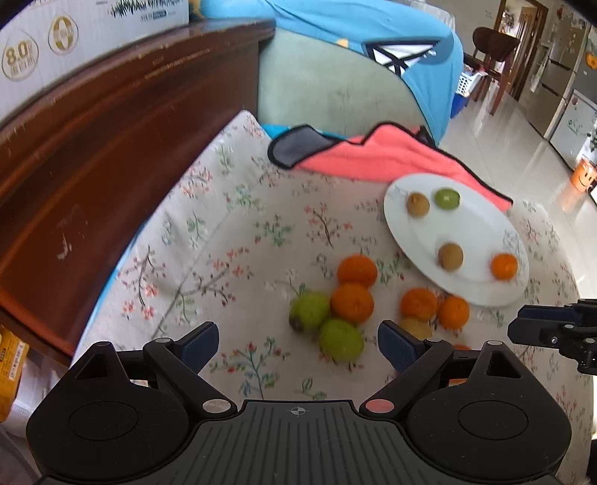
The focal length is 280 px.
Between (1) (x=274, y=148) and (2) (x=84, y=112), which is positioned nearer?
(2) (x=84, y=112)

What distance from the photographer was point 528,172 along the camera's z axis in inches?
48.58

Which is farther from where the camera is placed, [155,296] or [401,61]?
[401,61]

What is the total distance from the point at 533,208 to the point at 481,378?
50.6 cm

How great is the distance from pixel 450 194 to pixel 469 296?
144mm

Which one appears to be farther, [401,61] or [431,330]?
[401,61]

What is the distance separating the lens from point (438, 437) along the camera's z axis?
0.04 metres

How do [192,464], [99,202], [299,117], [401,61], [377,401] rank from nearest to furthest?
1. [192,464]
2. [377,401]
3. [99,202]
4. [401,61]
5. [299,117]

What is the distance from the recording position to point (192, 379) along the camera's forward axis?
0.07 meters

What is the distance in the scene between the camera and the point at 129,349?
178 mm

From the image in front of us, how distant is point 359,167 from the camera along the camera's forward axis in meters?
0.34

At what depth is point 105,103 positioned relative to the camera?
0.13 m

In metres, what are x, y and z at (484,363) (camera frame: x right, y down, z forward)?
(0.058, 0.033, 0.068)

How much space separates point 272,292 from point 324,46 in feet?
1.19

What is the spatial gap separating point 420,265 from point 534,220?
0.32 m

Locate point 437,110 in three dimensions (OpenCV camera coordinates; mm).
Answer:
(216, -230, 350)

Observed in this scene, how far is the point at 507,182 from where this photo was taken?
106.9 centimetres

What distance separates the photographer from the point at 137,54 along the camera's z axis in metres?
0.13

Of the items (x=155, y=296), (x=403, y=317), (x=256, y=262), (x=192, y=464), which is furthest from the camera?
(x=256, y=262)

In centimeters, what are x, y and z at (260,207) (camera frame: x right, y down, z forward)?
(-4.2, -5.5, 29.6)

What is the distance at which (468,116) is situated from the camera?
1.57 meters

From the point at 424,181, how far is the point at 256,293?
265mm

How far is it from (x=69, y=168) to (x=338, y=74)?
1.251 ft
